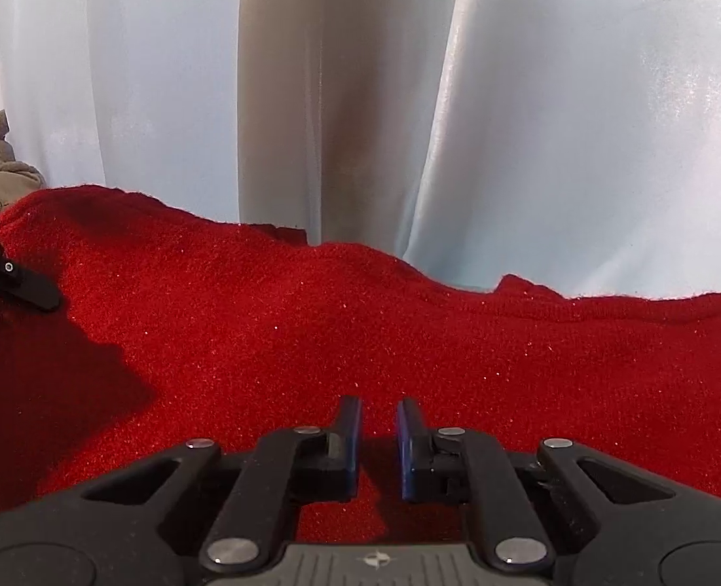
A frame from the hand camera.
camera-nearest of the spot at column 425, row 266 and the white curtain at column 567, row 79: The white curtain at column 567, row 79.
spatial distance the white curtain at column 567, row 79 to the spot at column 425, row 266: 18 cm.
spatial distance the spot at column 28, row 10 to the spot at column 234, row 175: 34 cm.
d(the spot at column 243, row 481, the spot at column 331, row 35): 32 cm.
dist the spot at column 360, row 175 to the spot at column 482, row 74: 13 cm.
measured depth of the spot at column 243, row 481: 7 cm.
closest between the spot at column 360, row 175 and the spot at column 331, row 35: The spot at column 331, row 35.
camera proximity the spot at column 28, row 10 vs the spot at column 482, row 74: The spot at column 482, row 74.
